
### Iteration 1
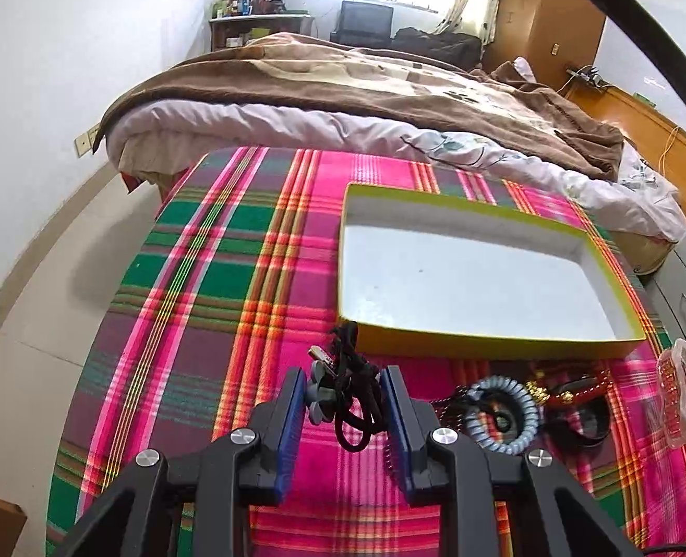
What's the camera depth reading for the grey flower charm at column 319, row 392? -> 4.3 inches
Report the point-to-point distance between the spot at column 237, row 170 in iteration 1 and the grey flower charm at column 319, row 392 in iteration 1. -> 11.7 inches

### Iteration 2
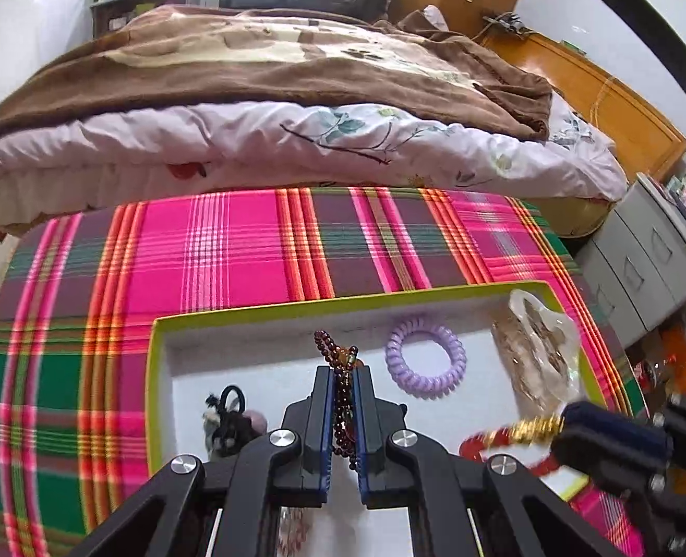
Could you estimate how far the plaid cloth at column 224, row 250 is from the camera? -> 8.6 inches
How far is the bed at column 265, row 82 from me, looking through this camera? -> 20.7 inches
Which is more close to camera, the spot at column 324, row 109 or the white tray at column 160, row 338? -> the white tray at column 160, row 338
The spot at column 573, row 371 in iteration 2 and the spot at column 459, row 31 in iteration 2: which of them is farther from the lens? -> the spot at column 459, row 31 in iteration 2

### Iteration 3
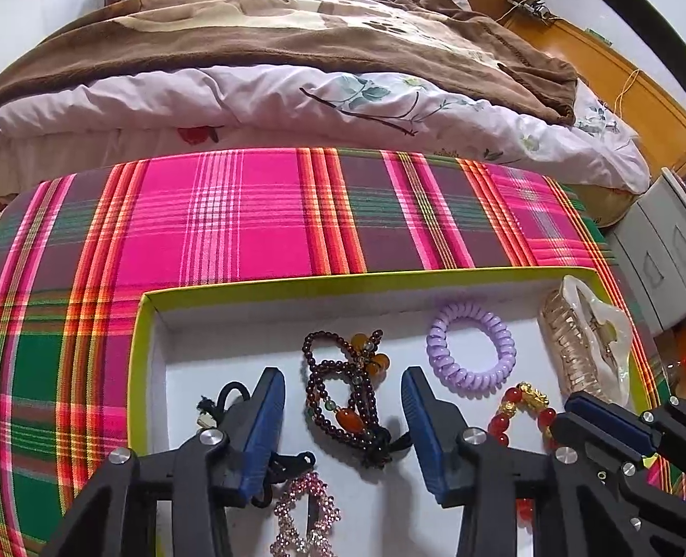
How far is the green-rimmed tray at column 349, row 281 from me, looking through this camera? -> 5.3 inches
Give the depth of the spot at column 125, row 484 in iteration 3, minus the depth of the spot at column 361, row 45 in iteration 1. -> -79.2 inches
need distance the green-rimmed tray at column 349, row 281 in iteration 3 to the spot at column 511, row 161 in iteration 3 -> 22.4 inches

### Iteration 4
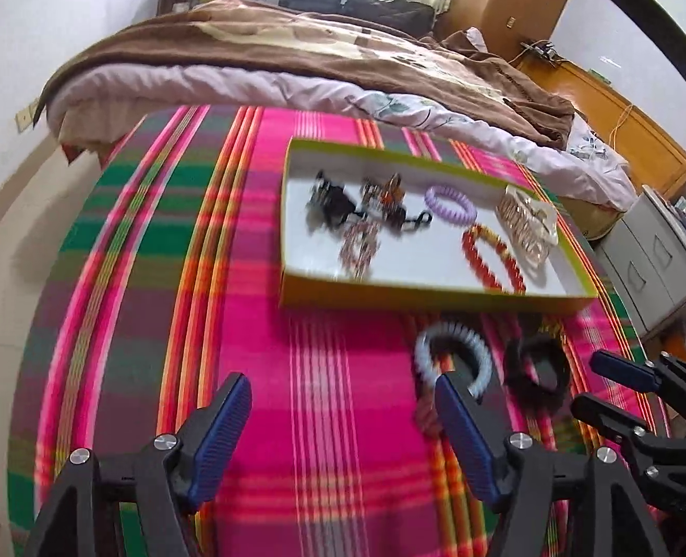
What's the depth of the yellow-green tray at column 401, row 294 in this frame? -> 7.3 inches
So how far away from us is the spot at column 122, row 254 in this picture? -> 7.1 inches
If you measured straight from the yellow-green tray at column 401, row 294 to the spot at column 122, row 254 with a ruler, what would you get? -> 7.3 inches

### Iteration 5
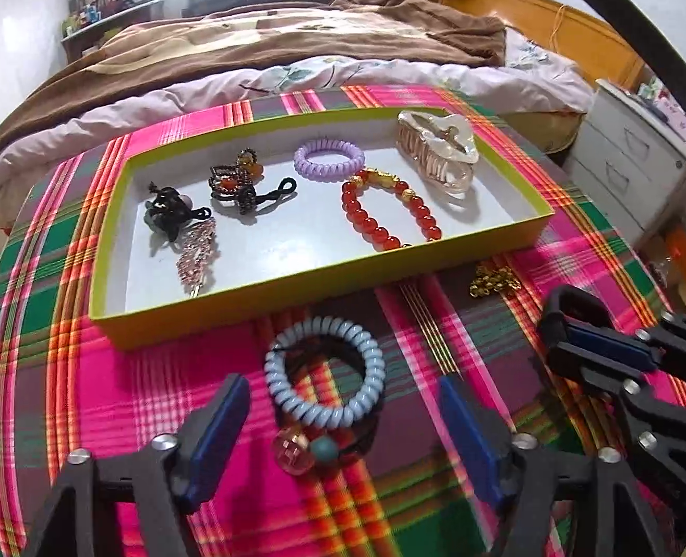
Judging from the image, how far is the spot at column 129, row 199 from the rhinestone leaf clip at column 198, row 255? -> 3.4 inches
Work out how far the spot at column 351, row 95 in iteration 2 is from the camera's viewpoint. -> 21.6 inches
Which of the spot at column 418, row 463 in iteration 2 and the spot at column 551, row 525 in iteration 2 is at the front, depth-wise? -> the spot at column 551, row 525 in iteration 2
